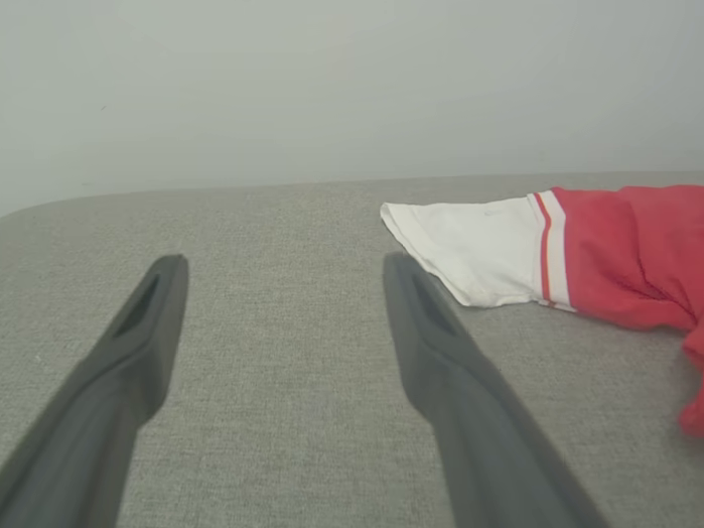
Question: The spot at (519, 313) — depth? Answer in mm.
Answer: 297 mm.

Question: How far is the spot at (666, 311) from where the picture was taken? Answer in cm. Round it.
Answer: 27 cm.

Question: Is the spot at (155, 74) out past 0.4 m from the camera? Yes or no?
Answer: Yes.

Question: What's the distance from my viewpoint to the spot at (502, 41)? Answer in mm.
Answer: 592 mm.

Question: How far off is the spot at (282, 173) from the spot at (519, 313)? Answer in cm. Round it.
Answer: 46 cm.

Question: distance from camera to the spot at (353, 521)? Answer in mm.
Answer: 202 mm.

